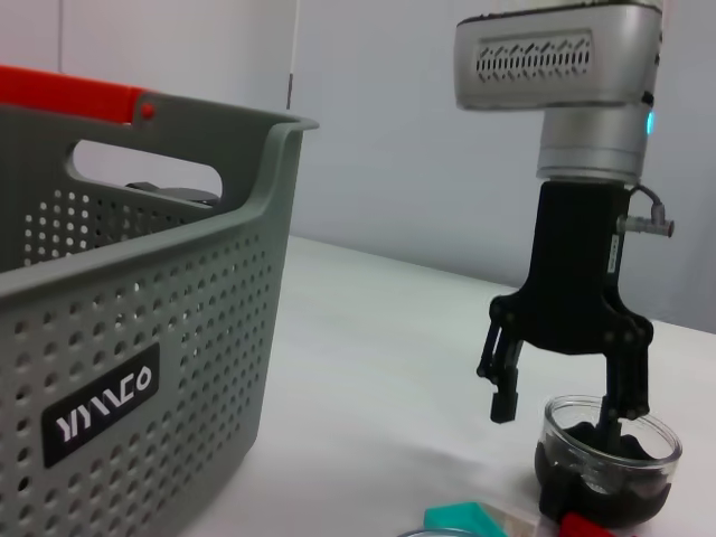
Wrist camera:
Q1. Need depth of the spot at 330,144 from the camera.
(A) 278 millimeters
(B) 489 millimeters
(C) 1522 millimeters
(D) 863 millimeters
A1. (D)

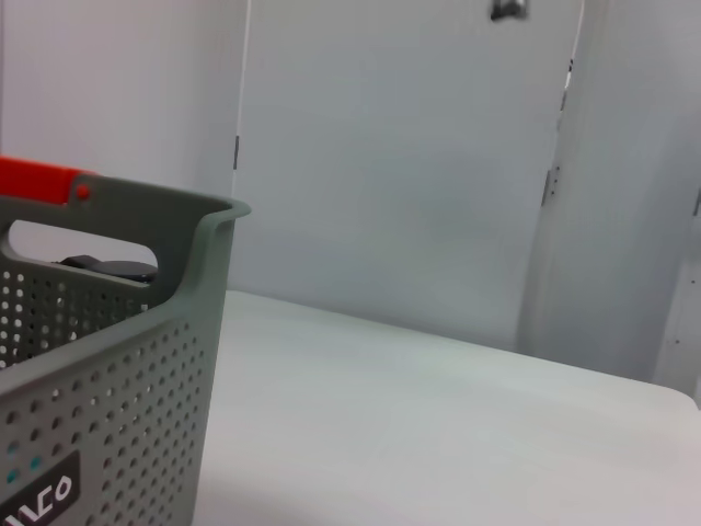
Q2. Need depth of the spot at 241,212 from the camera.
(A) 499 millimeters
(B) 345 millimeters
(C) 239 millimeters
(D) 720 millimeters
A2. (B)

